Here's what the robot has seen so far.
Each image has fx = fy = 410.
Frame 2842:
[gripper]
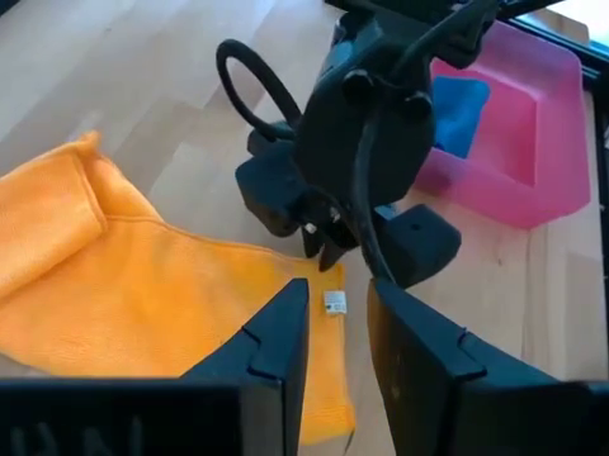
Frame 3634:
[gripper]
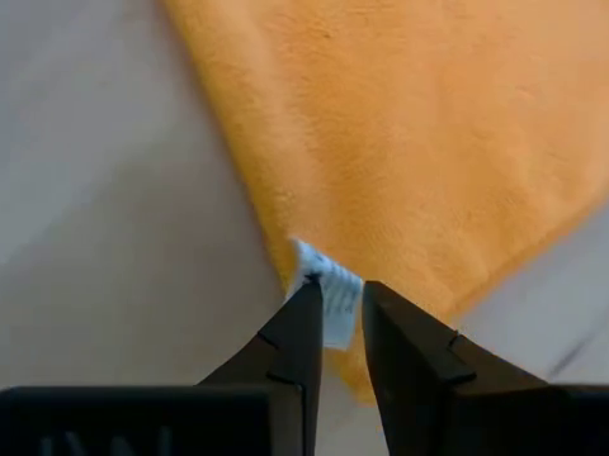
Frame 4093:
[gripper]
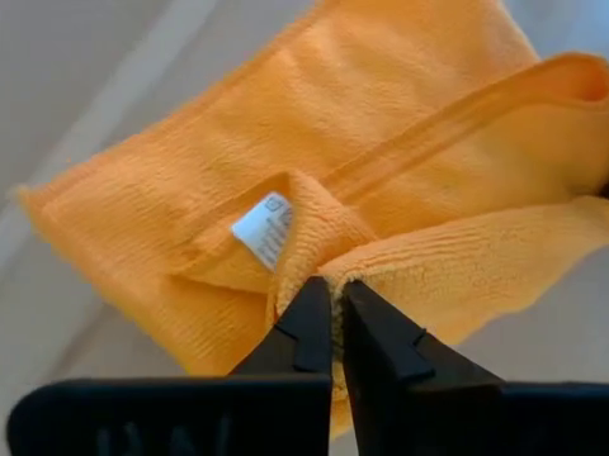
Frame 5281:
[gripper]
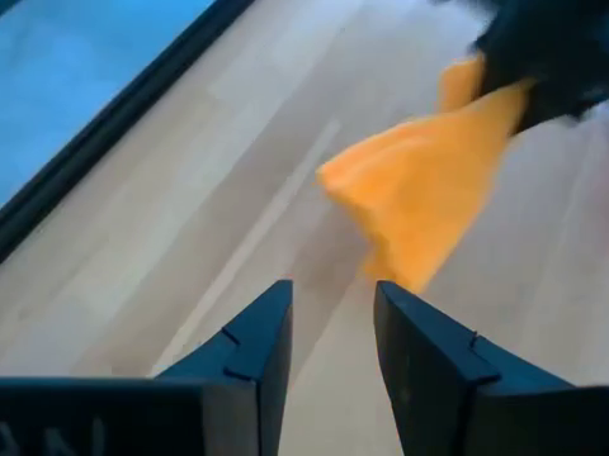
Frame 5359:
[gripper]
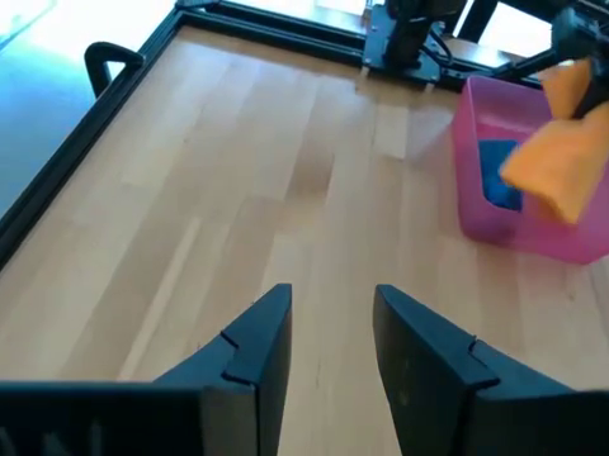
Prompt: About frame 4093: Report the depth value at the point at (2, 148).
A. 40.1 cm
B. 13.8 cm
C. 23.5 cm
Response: B. 13.8 cm

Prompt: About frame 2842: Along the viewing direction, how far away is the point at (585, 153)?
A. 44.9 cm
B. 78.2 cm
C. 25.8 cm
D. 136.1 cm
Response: A. 44.9 cm

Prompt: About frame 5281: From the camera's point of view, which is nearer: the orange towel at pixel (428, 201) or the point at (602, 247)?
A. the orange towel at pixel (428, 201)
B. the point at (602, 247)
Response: A. the orange towel at pixel (428, 201)

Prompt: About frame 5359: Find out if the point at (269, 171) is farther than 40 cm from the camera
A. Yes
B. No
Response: A. Yes

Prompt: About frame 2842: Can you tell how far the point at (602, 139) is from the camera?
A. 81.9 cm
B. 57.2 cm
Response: B. 57.2 cm

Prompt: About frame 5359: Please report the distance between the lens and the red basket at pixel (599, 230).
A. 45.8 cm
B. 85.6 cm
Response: A. 45.8 cm

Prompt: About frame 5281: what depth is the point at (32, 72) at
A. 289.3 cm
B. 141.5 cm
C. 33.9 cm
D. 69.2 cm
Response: B. 141.5 cm

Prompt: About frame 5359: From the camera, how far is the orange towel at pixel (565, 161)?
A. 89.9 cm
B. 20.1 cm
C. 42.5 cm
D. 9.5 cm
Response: C. 42.5 cm

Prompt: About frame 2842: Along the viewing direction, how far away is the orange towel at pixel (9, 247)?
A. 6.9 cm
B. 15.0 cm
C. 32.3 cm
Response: C. 32.3 cm

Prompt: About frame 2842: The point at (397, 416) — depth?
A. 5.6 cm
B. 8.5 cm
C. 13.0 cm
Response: B. 8.5 cm

